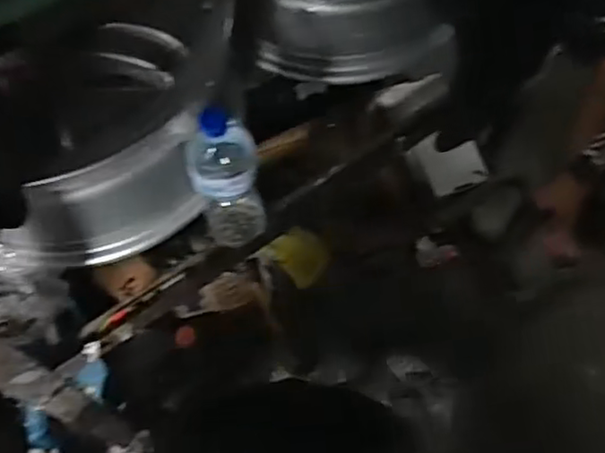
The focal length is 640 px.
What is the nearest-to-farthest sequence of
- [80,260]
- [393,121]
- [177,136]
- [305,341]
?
[177,136] < [80,260] < [393,121] < [305,341]

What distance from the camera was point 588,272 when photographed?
1684 mm

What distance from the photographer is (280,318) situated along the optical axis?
117.4 cm

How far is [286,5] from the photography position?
0.88m

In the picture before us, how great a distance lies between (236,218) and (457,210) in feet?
2.70

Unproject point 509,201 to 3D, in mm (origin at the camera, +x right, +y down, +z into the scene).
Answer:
(511, -61, 1542)

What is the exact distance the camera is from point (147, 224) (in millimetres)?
878

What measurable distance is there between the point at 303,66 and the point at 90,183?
0.37m

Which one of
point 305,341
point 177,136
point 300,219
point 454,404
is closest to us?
point 177,136

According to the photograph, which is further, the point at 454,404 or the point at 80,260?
the point at 454,404

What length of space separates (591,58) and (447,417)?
1.44 meters

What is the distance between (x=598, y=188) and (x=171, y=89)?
125.2cm

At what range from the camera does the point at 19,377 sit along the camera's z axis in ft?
2.38

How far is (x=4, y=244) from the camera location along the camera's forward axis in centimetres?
80.7

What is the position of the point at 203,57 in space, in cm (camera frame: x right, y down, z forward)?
(-11.9, -20.4, 77.6)

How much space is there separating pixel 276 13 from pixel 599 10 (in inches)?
64.81

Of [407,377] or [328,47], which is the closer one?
[328,47]

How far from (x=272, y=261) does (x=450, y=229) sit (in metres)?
0.59

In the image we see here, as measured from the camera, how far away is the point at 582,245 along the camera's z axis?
168.3 cm

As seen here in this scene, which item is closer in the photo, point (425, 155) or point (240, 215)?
point (240, 215)

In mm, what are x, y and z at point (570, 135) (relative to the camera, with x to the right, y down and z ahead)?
(646, -220, 1497)

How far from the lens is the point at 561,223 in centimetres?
153.3

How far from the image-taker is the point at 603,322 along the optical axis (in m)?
1.68
